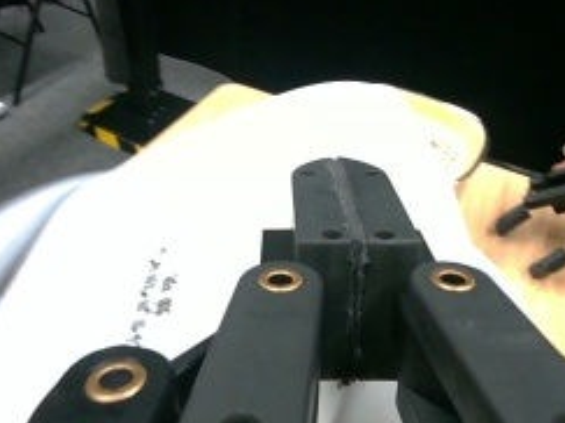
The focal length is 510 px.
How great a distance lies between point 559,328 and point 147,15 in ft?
4.618

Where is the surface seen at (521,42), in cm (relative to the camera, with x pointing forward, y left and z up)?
(102.1, -49.3, 34.6)

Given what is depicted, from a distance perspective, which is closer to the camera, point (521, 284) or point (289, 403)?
point (289, 403)

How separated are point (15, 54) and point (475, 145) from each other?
2.142m

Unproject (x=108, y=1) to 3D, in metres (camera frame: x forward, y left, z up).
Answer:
(1.445, 0.491, 0.593)

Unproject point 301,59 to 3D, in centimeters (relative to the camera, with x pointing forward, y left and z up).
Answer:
(137.6, -5.2, 41.3)

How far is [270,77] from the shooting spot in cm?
147.5

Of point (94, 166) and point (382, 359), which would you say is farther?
point (94, 166)

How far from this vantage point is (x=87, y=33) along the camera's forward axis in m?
2.279

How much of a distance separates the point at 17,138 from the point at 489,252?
1.621m

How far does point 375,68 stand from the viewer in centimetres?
125.5

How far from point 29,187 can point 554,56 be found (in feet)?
4.702

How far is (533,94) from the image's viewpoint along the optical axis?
3.459ft

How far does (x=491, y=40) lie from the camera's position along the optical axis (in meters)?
1.055

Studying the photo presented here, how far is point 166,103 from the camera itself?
5.948 ft

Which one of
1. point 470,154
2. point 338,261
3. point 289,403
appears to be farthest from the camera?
point 470,154

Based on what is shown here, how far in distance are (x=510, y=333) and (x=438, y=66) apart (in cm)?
118.8

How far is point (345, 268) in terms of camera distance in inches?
3.55

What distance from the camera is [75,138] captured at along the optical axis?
1.720 m

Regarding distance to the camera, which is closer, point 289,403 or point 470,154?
point 289,403

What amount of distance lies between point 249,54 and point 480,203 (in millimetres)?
1030

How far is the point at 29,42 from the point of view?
1.793 m

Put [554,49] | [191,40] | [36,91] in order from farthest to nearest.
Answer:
[36,91]
[191,40]
[554,49]
